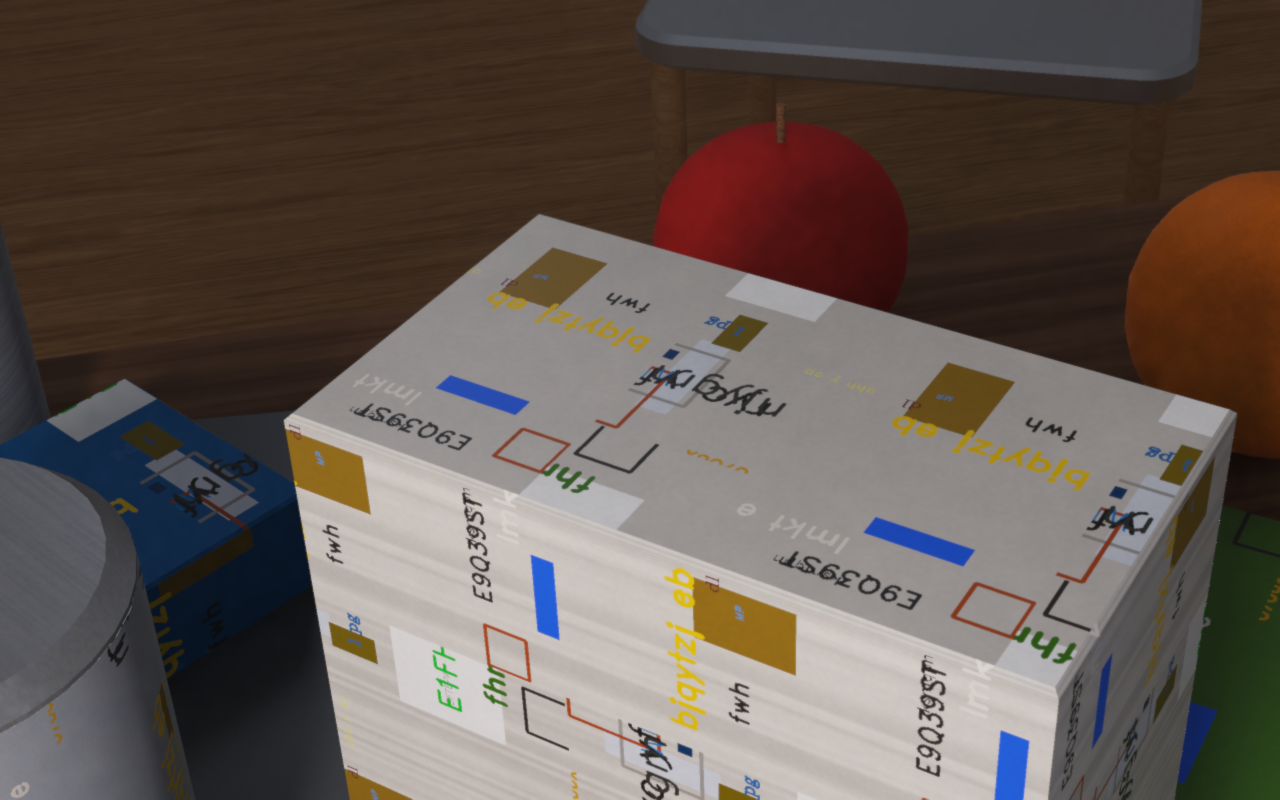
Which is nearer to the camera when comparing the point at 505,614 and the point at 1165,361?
the point at 505,614

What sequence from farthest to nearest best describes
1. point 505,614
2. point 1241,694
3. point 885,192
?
point 885,192
point 1241,694
point 505,614

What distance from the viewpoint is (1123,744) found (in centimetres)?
24.2

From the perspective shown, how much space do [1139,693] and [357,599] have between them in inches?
3.90

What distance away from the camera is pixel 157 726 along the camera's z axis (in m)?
0.33

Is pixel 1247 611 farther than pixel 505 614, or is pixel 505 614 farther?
pixel 1247 611

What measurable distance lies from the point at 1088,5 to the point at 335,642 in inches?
56.69

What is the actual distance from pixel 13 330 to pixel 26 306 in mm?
1761

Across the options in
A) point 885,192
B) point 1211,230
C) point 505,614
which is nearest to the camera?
point 505,614

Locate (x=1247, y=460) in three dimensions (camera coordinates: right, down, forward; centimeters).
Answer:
(15.2, 1.5, 50.6)

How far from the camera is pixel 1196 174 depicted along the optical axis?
7.570 feet

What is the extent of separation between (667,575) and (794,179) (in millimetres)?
292

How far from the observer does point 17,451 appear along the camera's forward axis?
0.48m

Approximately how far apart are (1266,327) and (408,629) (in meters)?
0.27

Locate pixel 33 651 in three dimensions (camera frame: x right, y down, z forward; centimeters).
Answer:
(-9.0, 3.7, 30.0)

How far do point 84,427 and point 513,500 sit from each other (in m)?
0.28

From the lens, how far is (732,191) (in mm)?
510

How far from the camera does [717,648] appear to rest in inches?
9.09

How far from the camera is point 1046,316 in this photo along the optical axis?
0.56 m

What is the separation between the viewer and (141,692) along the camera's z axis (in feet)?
1.05

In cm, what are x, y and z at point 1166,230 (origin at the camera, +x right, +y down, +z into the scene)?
(12.8, -4.1, 49.2)

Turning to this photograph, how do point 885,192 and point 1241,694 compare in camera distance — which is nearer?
point 1241,694

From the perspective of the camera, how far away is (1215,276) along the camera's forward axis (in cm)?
47.2
